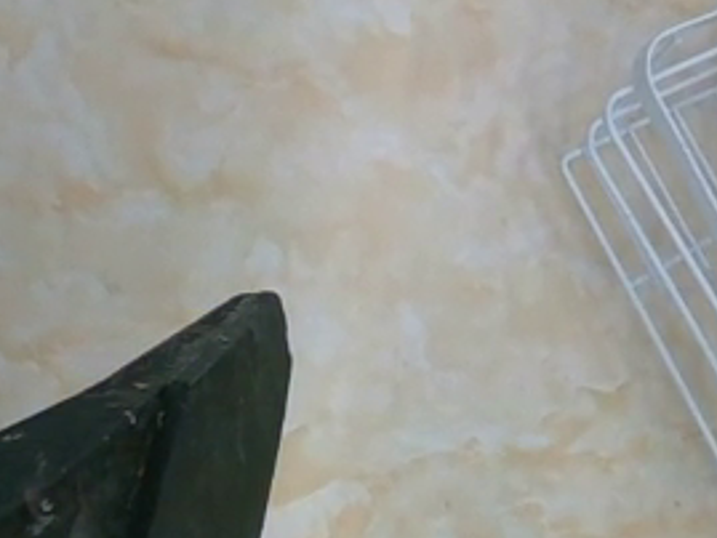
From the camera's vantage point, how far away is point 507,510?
18.41 inches

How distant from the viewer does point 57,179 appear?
444mm

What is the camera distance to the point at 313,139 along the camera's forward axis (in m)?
0.483

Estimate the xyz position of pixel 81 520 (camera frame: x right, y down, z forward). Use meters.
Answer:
(-0.020, 0.018, 0.090)

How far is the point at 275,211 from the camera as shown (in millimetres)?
469

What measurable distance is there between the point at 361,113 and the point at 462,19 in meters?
0.073

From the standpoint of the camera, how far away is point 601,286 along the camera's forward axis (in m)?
0.510

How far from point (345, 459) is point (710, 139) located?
0.811 feet

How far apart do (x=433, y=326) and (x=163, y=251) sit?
0.111 m

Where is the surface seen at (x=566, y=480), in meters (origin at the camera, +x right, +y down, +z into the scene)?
(0.087, 0.088, 0.479)

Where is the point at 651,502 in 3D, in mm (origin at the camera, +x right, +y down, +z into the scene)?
(126, 100, 489)

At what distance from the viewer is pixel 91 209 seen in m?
0.445

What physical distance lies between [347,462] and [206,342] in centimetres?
32.9

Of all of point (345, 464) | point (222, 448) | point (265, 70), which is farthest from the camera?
point (265, 70)

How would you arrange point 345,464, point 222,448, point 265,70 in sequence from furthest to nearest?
point 265,70, point 345,464, point 222,448

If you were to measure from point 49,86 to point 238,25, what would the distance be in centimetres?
8.1

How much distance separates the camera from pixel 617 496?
19.09 inches

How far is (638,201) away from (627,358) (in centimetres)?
7.7

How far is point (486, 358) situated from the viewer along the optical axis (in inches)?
19.00

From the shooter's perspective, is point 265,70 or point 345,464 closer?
point 345,464

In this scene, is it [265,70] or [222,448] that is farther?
[265,70]

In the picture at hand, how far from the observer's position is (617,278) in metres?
0.514
